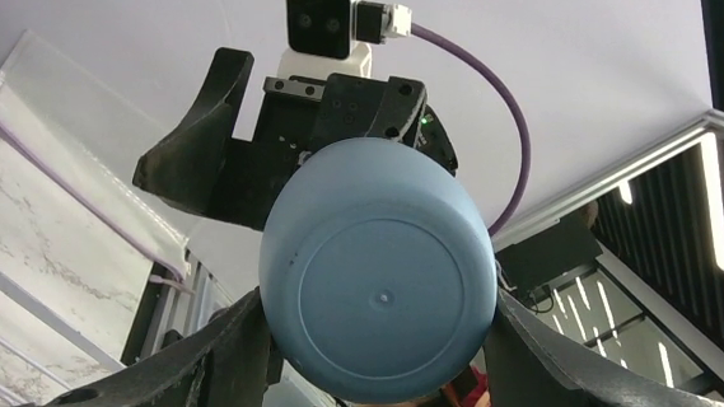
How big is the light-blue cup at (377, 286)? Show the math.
Actual size ≈ 6.8 cm
Edges: (377, 139), (377, 402)
Size in pixels = 402 - 139 = 263 px
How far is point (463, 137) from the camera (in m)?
0.834
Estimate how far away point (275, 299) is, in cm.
11.8
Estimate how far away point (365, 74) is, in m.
0.323
